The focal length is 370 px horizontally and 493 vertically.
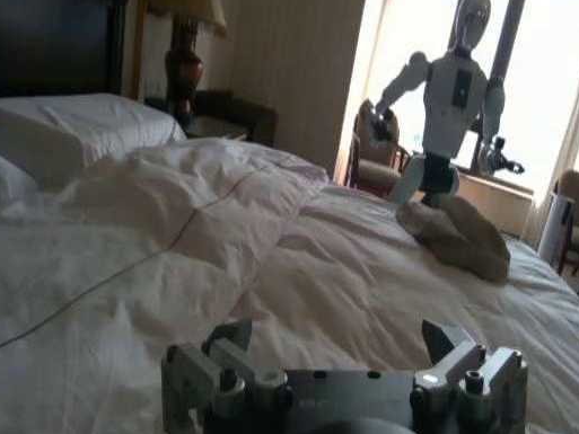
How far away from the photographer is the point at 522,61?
13.770ft

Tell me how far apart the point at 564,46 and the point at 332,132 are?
3.064 metres

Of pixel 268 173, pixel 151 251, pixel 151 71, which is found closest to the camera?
pixel 151 251

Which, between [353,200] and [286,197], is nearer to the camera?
[286,197]

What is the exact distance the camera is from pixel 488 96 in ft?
6.125

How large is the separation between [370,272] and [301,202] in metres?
0.383

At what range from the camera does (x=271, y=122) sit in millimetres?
3376

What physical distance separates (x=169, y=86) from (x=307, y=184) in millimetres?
1174

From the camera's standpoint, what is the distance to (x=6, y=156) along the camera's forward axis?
1060mm

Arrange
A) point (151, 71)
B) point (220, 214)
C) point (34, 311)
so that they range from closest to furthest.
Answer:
point (34, 311), point (220, 214), point (151, 71)

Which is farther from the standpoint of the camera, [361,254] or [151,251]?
[361,254]

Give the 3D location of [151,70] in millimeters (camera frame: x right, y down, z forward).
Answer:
(-828, -668, 2272)

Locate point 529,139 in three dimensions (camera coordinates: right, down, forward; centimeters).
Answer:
(297.7, -72.5, 427.2)

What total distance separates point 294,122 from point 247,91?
505mm

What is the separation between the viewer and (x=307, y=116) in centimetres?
351.9

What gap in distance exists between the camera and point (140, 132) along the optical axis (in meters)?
1.422

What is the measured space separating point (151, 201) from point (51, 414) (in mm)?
506

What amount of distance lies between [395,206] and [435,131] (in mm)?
450

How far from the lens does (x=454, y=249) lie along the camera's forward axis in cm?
122.9

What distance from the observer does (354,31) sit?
337.4 centimetres

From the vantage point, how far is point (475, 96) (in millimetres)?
1774

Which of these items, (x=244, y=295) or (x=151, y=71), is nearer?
(x=244, y=295)

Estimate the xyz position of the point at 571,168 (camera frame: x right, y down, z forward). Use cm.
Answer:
(337.1, -43.5, 407.9)
